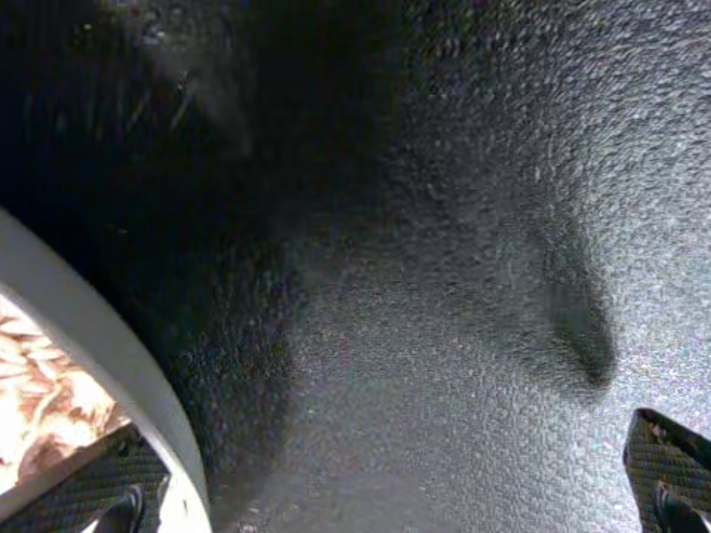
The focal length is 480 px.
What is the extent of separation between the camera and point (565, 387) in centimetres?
9.7

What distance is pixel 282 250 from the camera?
8.2cm

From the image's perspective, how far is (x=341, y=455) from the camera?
110 millimetres

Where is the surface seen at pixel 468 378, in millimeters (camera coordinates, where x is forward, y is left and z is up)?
(96, -23, -23)

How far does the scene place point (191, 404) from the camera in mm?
102

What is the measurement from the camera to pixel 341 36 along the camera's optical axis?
6.4 cm

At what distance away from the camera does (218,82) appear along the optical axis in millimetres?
68

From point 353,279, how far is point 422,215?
0.017m

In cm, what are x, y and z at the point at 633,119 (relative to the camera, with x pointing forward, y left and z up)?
(6.7, -4.1, 2.2)

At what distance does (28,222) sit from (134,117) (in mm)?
26

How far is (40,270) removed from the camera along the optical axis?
0.071 metres

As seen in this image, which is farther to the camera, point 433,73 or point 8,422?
point 8,422

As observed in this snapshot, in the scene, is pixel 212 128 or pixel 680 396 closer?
pixel 212 128

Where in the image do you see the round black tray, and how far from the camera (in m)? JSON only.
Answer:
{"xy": [522, 222], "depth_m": 0.077}

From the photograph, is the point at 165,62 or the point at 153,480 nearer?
the point at 165,62

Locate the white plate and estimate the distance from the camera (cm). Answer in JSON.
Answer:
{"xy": [91, 341], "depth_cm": 7.3}

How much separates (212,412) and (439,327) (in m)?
0.051

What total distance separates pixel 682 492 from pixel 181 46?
101mm

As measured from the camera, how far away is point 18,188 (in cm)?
7.8
